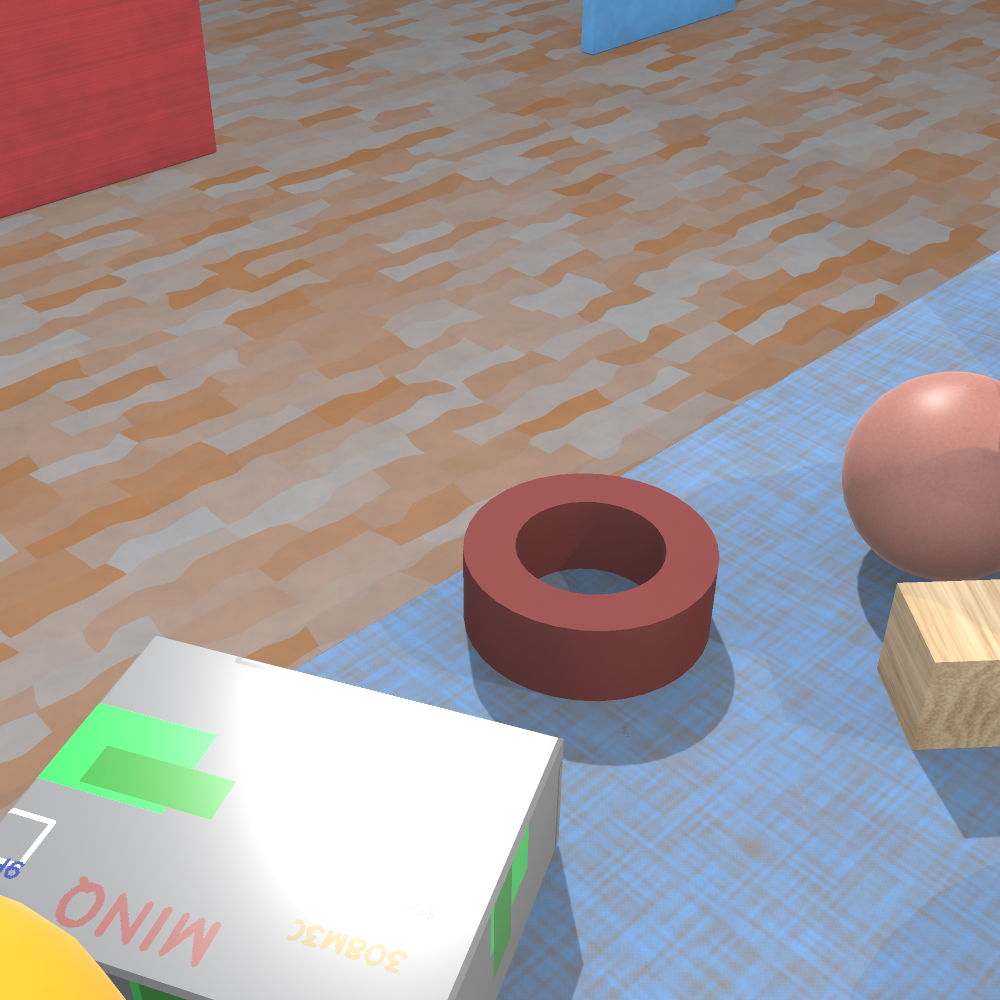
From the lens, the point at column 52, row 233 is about 235.1 cm away.
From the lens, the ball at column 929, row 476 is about 27.7 cm away.
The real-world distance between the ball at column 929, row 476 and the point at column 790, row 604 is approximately 4.3 cm.
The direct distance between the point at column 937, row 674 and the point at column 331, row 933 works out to 12.4 cm.
